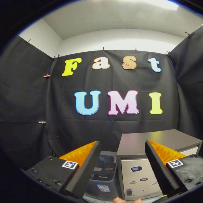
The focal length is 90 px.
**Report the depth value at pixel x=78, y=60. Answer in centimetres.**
Pixel x=78, y=60 sits about 121.2 centimetres away.

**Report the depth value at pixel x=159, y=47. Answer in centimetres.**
Pixel x=159, y=47 sits about 104.8 centimetres away.

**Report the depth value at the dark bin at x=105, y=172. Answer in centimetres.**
The dark bin at x=105, y=172 sits about 40.2 centimetres away.

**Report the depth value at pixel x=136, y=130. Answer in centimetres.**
Pixel x=136, y=130 sits about 94.8 centimetres away.

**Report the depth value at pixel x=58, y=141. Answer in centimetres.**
Pixel x=58, y=141 sits about 105.6 centimetres away.

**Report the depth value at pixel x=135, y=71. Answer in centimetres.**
Pixel x=135, y=71 sits about 106.5 centimetres away.

